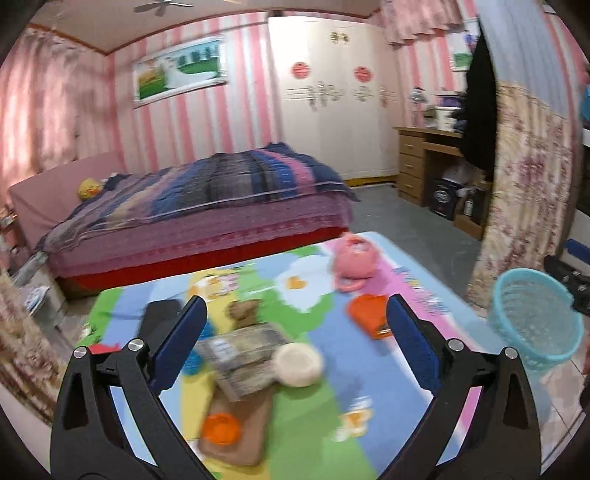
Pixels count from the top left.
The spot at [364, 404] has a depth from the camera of 20 cm.
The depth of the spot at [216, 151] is 272 cm.
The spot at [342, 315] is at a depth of 33 cm.
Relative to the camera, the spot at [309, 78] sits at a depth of 204 cm.
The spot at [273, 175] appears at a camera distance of 111 cm.
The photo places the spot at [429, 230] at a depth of 152 cm.
